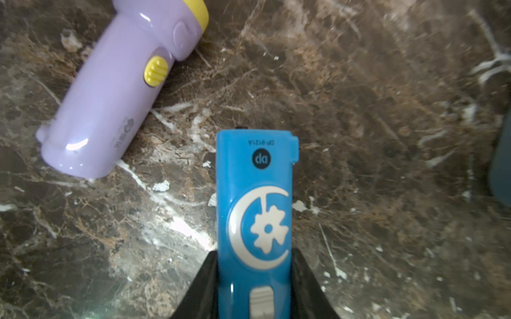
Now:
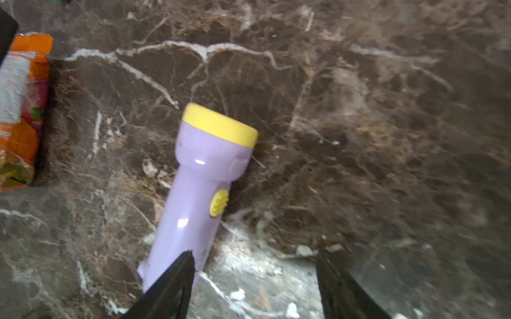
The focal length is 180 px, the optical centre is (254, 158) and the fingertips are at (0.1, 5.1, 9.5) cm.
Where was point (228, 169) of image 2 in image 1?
[171, 31]
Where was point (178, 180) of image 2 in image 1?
[111, 28]
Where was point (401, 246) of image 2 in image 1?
[309, 148]
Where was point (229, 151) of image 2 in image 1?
[175, 7]
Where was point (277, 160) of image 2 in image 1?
[224, 62]
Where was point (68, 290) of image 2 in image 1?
out of view
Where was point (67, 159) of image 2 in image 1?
out of view
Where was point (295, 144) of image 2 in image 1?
[242, 51]
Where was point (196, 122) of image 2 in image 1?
out of view
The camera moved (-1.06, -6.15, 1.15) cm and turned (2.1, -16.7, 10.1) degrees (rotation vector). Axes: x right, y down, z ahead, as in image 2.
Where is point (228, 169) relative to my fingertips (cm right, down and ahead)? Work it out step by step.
Match in image 1: (171, 31)
Lens distortion: small
With the camera's turn undone = (171, 31) rotated by (-2.1, 16.7, -10.1) degrees = (212, 62)
Shift in y = 62 - 169 = -107 px
Pixels from centre = 62 - 158 = -96 px
Depth = (focal length * move down - pixels from centre * move ahead) / shift = (180 * (-6.15) - (-96) * 1.15) / (-107) = (-1107 - (-110.4)) / (-107) = -996.6 / (-107) = 9.3 cm
Right of the camera = (x - centre x) * depth / focal length = (228 - 254) * 9.3 / 180 = -1.3 cm
Down from the camera = (y - centre y) * depth / focal length = (169 - 158) * 9.3 / 180 = 0.6 cm
Offset = (right, down, depth) - fingertips = (-1.3, 0.6, 9.3) - (0.1, 5.1, 9.5) = (-1.4, -4.5, -0.2) cm
Is that point where the fingertips would close? no
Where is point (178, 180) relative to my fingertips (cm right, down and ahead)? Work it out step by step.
Match in image 1: (111, 28)
Lens distortion: small
With the camera's turn undone = (111, 28) rotated by (-2.1, 16.7, -10.1) degrees = (169, 76)
Shift in y = 76 - 180 = -104 px
Pixels from centre = 76 - 158 = -82 px
Depth = (focal length * move down - pixels from centre * move ahead) / shift = (180 * (-6.15) - (-82) * 1.15) / (-104) = (-1107 - (-94.3)) / (-104) = -1012.7 / (-104) = 9.7 cm
Right of the camera = (x - centre x) * depth / focal length = (178 - 254) * 9.7 / 180 = -4.1 cm
Down from the camera = (y - centre y) * depth / focal length = (180 - 158) * 9.7 / 180 = 1.2 cm
Offset = (right, down, depth) - fingertips = (-4.1, 1.2, 9.7) - (0.1, 5.1, 9.5) = (-4.2, -3.9, 0.2) cm
Is that point where the fingertips would close? no
